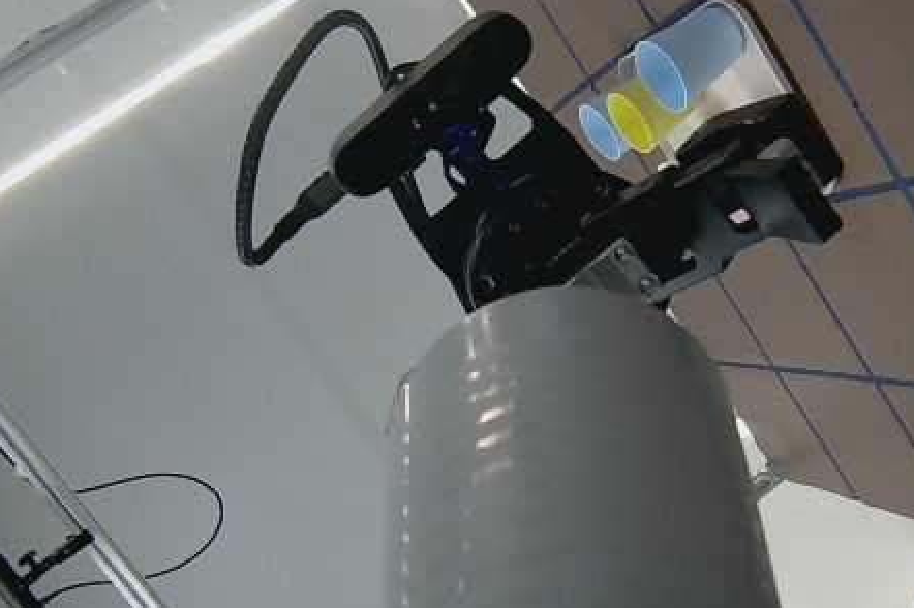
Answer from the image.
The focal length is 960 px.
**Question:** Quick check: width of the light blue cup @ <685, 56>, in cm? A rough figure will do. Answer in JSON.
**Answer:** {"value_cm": 7}

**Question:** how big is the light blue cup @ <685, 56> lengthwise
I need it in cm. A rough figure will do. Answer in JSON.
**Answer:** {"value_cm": 10}

